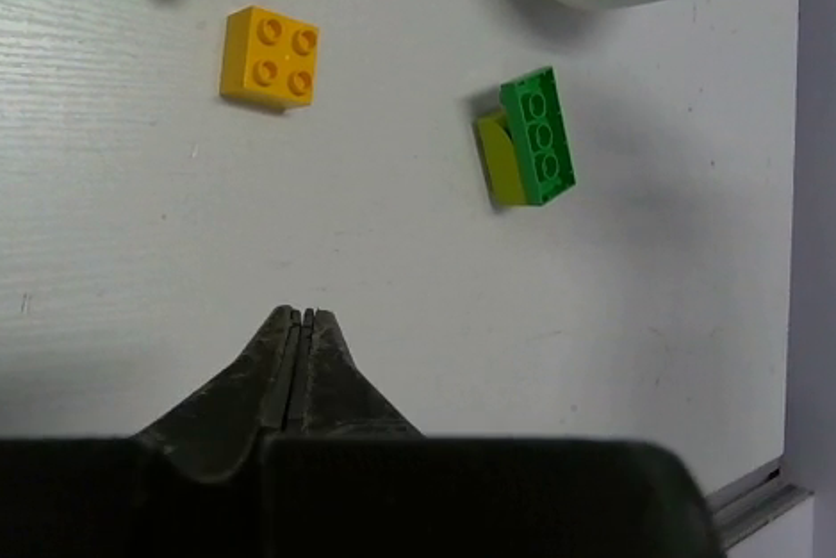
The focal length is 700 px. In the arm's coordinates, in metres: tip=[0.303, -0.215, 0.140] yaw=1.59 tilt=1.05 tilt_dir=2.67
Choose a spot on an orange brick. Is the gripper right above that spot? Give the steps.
Orange brick: at (271, 57)
Where the gripper would land: (89, 290)
Error right in the picture ≈ 0.060 m
Error up in the picture ≈ 0.087 m
Picture right, in the arm's axes = (cos(yaw), sin(yaw)) = (cos(1.59), sin(1.59)) = (-0.019, 1.000)
Picture up, in the arm's axes = (-sin(yaw), cos(yaw)) = (-1.000, -0.019)
Move = error right * picture right + error up * picture up = 0.060 * (-0.019, 1.000) + 0.087 * (-1.000, -0.019) = (-0.088, 0.058) m
New position = tip + move = (0.303, -0.215) + (-0.088, 0.058) = (0.215, -0.157) m
Distance to move = sqrt((-0.088)^2 + 0.058^2) = 0.105 m
Lined up (within 0.02 m)? 0.105 >= 0.02, so no
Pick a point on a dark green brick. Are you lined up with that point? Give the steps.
Dark green brick: at (535, 138)
Where the gripper would land: (89, 290)
Error right in the picture ≈ 0.208 m
Error up in the picture ≈ 0.068 m
Picture right, in the arm's axes = (cos(yaw), sin(yaw)) = (cos(1.59), sin(1.59)) = (-0.019, 1.000)
Picture up, in the arm's axes = (-sin(yaw), cos(yaw)) = (-1.000, -0.019)
Move = error right * picture right + error up * picture up = 0.208 * (-0.019, 1.000) + 0.068 * (-1.000, -0.019) = (-0.072, 0.207) m
New position = tip + move = (0.303, -0.215) + (-0.072, 0.207) = (0.231, -0.008) m
Distance to move = sqrt((-0.072)^2 + 0.207^2) = 0.219 m
Lined up (within 0.02 m)? 0.219 >= 0.02, so no
